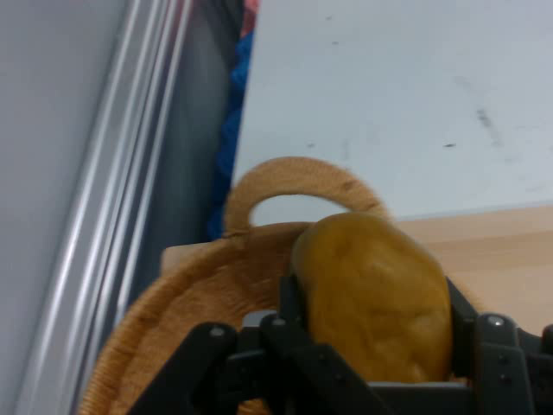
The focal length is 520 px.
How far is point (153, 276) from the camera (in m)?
0.628
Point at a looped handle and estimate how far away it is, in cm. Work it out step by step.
Position in the image: (281, 176)
Edges: (227, 200), (364, 183)
Apparent size = √((364 - 227)² + (200 - 183)²) = 138 px
Actual size ≈ 8.4 cm
Distance from the camera = focal length × actual size / apparent size = 520 × 8.4 / 138 = 31.7 cm
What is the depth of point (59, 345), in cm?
50.8
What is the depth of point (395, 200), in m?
0.412
